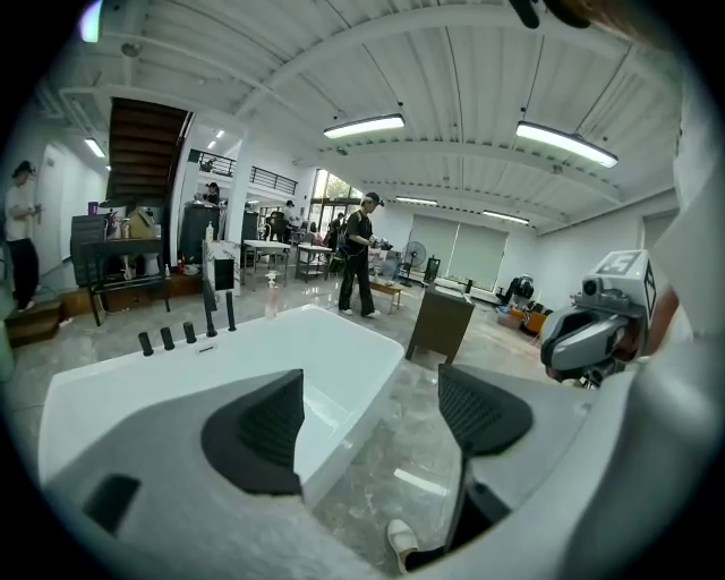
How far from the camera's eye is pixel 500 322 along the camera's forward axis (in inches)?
135.68

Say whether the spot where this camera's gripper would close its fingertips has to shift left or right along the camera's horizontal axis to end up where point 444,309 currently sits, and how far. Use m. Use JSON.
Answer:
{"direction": "right", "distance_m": 0.709}

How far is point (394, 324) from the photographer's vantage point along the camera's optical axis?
2.57 meters

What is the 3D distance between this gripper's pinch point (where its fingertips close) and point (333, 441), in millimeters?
458

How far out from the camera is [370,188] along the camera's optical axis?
479.1cm

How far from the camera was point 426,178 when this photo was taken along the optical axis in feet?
11.61

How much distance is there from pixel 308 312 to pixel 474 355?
2.17m

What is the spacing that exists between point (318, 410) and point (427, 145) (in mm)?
3412

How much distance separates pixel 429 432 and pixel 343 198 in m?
7.05

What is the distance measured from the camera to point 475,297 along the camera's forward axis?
17.823ft

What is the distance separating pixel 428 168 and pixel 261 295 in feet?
13.13

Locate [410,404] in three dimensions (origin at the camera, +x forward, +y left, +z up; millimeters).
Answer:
(1151, -338, -906)

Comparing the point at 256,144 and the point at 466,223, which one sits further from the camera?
the point at 466,223

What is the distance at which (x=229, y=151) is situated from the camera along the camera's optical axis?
509.0 cm

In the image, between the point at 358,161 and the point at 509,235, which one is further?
the point at 509,235

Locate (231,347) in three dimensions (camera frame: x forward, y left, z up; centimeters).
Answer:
(67.8, 65.2, -28.7)

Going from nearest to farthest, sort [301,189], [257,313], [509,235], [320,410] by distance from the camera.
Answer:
[320,410], [257,313], [509,235], [301,189]

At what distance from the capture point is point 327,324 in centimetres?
110.9

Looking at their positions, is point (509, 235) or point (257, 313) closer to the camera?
point (257, 313)

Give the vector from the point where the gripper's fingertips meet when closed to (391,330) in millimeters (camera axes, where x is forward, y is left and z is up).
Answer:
(2251, -339, -545)

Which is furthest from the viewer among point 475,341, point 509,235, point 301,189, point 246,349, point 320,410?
point 301,189

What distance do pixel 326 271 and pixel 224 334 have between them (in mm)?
3778

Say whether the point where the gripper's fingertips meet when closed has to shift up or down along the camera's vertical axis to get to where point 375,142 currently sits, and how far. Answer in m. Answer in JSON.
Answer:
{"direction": "up", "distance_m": 2.626}

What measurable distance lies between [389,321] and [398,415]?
165.8 cm

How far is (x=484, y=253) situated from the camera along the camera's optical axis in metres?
5.04

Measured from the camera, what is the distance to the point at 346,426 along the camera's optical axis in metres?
0.42

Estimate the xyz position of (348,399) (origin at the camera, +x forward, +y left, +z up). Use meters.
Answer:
(0.954, 0.115, -0.695)
